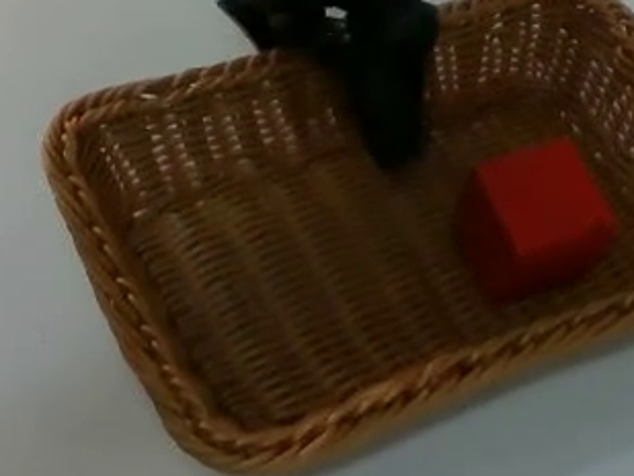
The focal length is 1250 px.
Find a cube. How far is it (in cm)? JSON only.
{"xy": [536, 218], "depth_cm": 53.8}
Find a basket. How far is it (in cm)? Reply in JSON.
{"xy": [226, 427], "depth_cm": 47.2}
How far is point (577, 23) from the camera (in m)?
0.629
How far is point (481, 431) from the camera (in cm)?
55.1
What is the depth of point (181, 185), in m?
0.586
